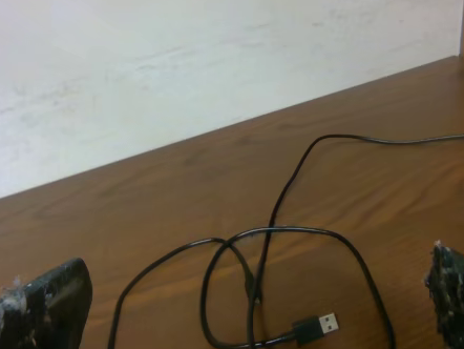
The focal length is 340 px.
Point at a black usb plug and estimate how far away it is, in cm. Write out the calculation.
Location: (312, 328)
Edges: (295, 335), (336, 321)
Size in the image = √((336 − 295)² + (335 − 321)²) = 43 px
Actual size ≈ 3.2 cm
Depth = focal length × actual size / size in the image = 340 × 3.2 / 43 = 25.3 cm
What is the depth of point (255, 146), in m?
0.536
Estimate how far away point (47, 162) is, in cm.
57.3
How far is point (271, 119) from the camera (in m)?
0.608
